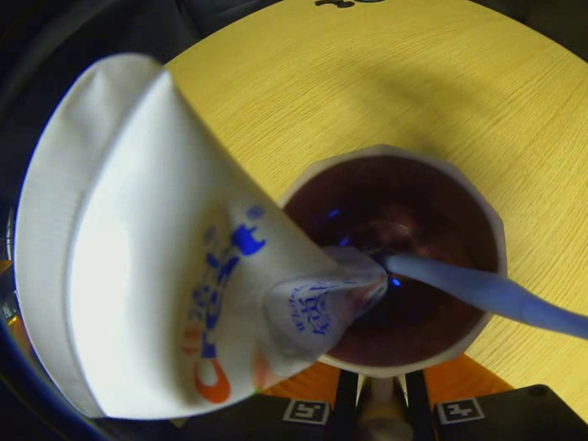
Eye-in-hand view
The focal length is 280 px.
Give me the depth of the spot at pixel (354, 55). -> 242 mm
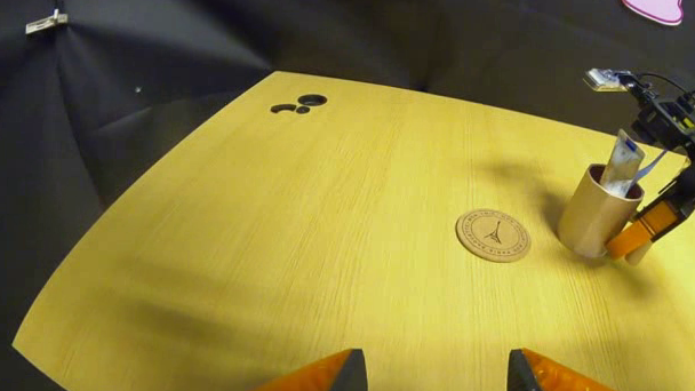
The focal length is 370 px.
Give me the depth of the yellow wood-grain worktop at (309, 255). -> 342 mm
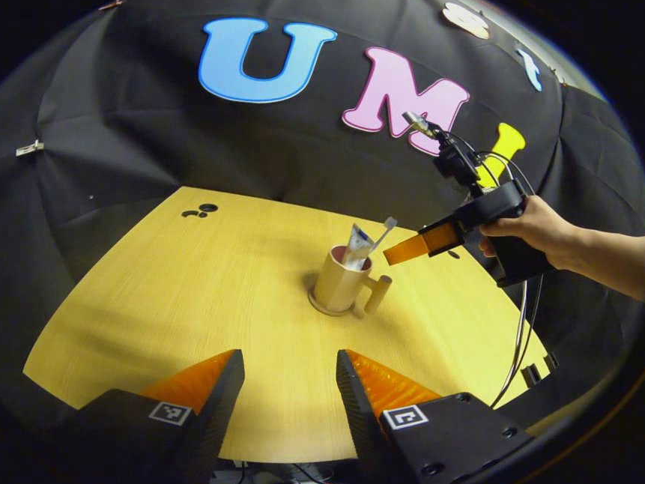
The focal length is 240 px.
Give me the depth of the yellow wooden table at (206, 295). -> 321 mm
